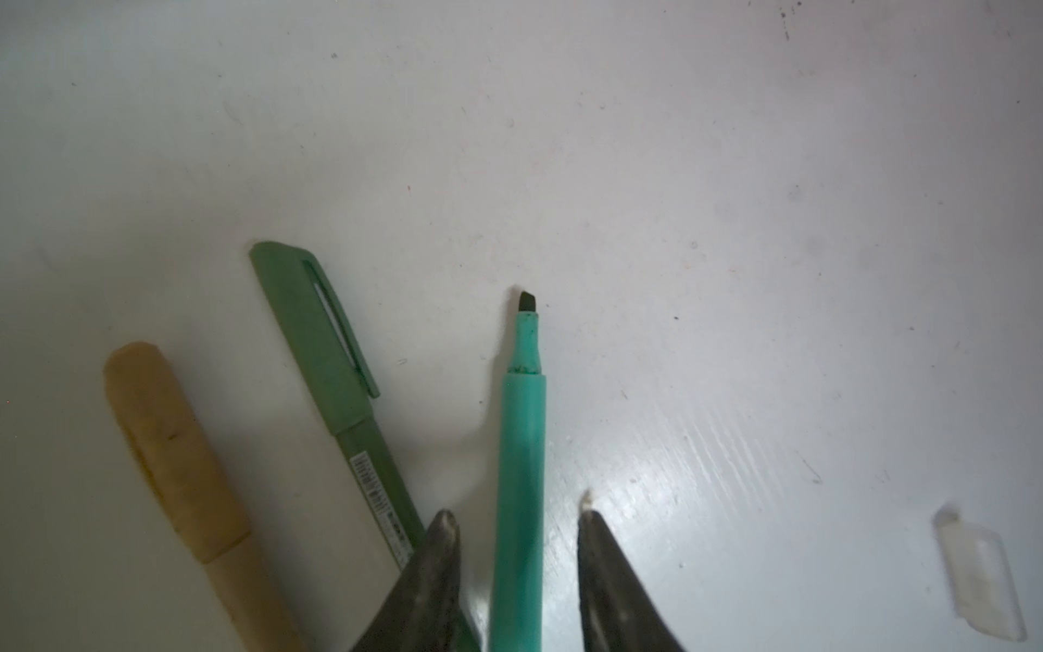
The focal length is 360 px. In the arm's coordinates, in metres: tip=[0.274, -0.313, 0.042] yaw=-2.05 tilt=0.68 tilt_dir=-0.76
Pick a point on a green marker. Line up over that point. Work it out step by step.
Green marker: at (520, 452)
Going straight down, the gripper lands at: (509, 512)
Gap right in the picture ≈ 0.003 m
Gap up in the picture ≈ 0.016 m
Picture right, in the arm's axes = (cos(yaw), sin(yaw)) = (cos(-2.05), sin(-2.05)) = (-0.461, -0.887)
Picture up, in the arm's axes = (-sin(yaw), cos(yaw)) = (0.887, -0.461)
Move = gap right · picture right + gap up · picture up = 0.003 · (-0.461, -0.887) + 0.016 · (0.887, -0.461) = (0.013, -0.010) m
New position = tip + move = (0.274, -0.313) + (0.013, -0.010) = (0.287, -0.323) m
Distance to move = √(0.013² + (-0.010)²) = 0.016 m
Lined up to begin with (within 0.02 m)? 0.016 < 0.02, so yes
